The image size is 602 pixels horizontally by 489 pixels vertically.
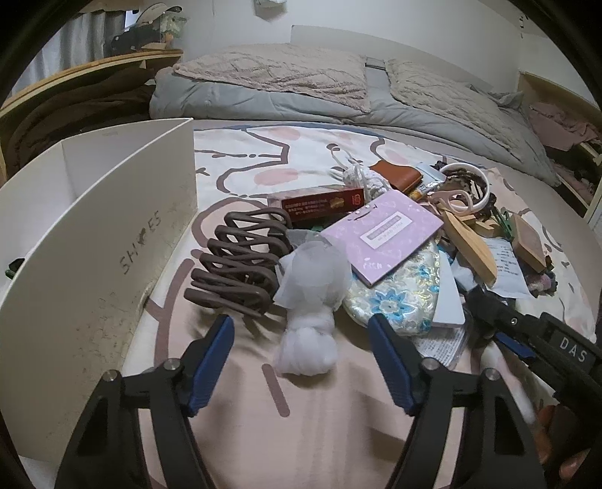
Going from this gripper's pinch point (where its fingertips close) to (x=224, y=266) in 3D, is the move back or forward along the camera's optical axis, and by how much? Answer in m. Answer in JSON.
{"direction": "forward", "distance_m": 0.019}

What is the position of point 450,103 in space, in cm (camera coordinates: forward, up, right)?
(58.9, 59.3, 58.1)

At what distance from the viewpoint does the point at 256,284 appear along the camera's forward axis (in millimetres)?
143

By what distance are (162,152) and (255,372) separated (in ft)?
0.596

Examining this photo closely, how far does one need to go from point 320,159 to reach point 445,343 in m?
0.326

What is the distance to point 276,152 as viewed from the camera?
370 mm

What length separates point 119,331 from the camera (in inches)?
4.86

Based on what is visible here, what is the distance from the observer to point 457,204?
0.232m

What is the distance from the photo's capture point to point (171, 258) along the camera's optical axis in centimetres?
19.6

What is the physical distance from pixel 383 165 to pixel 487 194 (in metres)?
0.158

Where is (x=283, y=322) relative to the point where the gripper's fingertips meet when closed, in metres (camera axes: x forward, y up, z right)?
(0.032, -0.011, -0.010)

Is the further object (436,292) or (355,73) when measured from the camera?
(355,73)

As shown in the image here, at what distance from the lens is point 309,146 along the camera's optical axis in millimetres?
387

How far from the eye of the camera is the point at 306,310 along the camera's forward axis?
0.448 feet

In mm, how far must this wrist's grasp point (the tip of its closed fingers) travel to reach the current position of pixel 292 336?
12

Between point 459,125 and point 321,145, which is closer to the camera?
point 321,145

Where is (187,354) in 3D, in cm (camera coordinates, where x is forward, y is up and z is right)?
(7.9, -3.8, -4.4)

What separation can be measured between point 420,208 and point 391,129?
0.648 meters

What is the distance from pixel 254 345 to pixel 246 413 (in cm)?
4.8

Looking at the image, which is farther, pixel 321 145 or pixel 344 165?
pixel 321 145

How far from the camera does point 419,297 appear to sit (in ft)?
0.461

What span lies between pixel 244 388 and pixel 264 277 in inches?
2.82

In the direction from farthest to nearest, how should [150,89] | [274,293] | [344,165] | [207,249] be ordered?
[150,89] → [344,165] → [207,249] → [274,293]

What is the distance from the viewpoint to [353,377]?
133 mm

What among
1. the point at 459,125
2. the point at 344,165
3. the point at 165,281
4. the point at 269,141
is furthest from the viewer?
the point at 459,125

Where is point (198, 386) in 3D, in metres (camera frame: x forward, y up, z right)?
(0.067, -0.046, -0.035)

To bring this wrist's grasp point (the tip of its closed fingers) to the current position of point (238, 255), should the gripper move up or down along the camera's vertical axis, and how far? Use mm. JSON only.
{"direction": "up", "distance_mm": 36}
